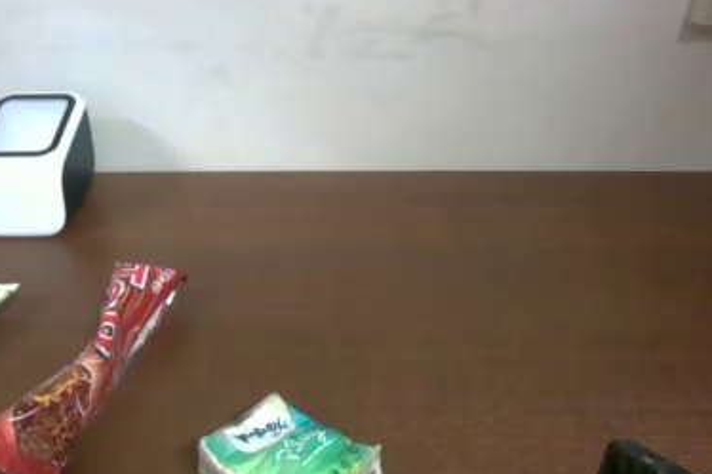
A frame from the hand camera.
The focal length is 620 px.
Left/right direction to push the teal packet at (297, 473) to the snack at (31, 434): left.
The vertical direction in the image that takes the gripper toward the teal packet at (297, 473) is down.
